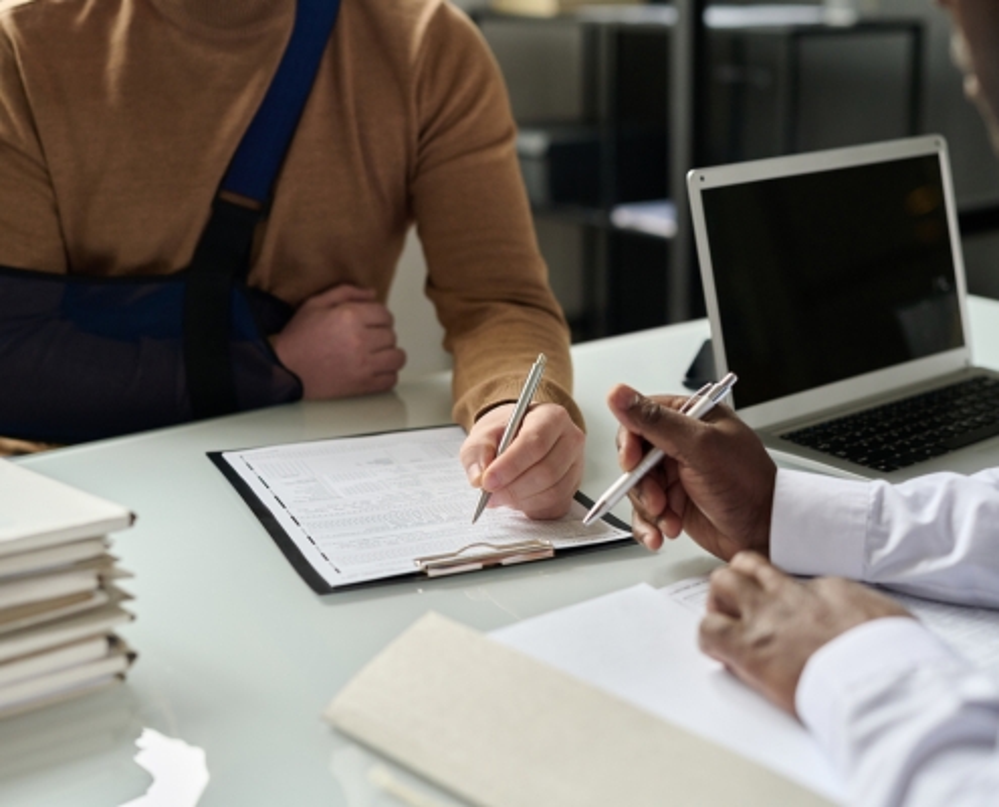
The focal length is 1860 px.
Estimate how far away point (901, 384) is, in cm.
168.0
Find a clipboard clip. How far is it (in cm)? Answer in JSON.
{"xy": [485, 557], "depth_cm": 129.2}
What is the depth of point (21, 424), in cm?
166.8
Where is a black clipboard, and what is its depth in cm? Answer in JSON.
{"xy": [402, 578], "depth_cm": 127.3}
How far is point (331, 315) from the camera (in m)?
1.735
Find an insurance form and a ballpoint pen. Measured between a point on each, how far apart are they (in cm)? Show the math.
Insurance form: at (382, 507), depth: about 137.8 cm
Ballpoint pen: at (515, 420), depth: about 140.2 cm
Offset across the image: about 11.8 cm
Depth offset = 140.2 - 137.8 = 2.4 cm
Total distance = sqrt(offset across the image^2 + depth offset^2) = sqrt(11.8^2 + 2.4^2) = 12.0 cm
